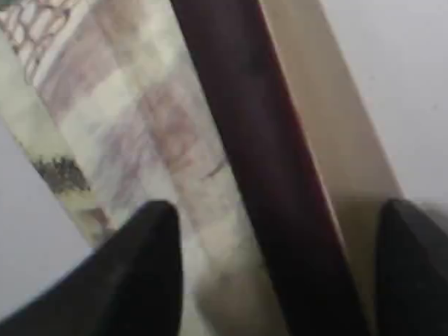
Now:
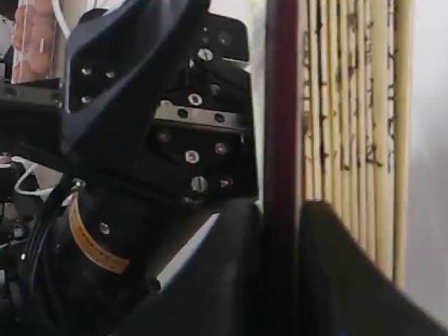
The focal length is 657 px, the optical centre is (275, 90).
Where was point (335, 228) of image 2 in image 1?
on the gripper
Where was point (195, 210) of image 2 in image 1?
moved
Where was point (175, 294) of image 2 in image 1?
on the gripper
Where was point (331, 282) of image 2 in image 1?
on the gripper
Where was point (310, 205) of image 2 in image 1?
on the gripper
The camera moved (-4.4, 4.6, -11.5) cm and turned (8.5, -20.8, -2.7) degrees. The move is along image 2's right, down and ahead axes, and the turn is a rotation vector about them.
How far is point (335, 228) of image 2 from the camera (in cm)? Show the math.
Same point in image 1: it moves with the camera, so can't triangulate
Depth ≈ 10.2 cm
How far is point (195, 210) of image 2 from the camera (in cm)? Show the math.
Same point in image 1: it moved, so can't triangulate
Depth ≈ 25.7 cm
